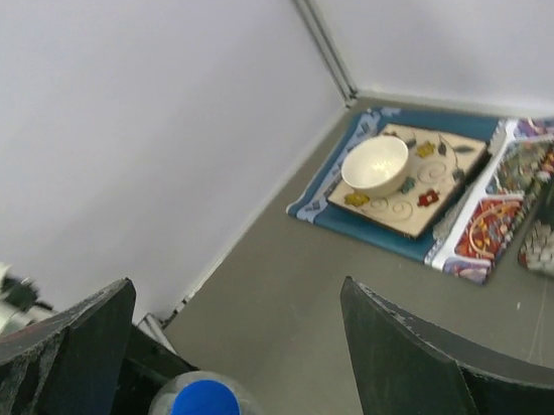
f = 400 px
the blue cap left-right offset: 14 millimetres to the left
